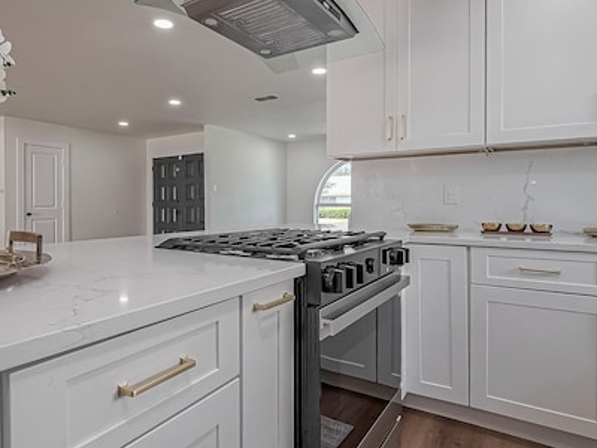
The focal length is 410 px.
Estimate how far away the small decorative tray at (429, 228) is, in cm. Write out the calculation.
Edge pixels: (408, 227), (458, 228)
Physical span ~ 28.4 cm
Span in pixels = sqrt((458 - 408)**2 + (228 - 227)**2) = 50 px
Distance from the camera = focal length * physical span / span in pixels = 410 * 28.4 / 50 = 232.9 cm
